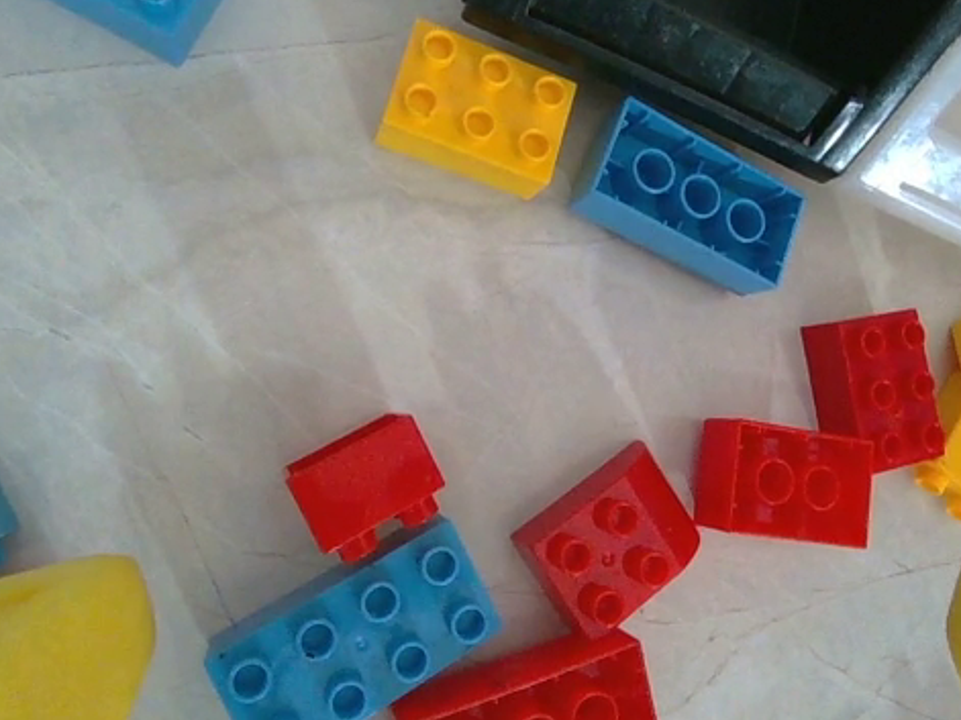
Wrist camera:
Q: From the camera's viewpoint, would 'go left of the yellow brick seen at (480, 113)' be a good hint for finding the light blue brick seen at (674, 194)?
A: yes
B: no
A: B
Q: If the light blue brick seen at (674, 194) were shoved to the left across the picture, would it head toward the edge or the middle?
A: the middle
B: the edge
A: A
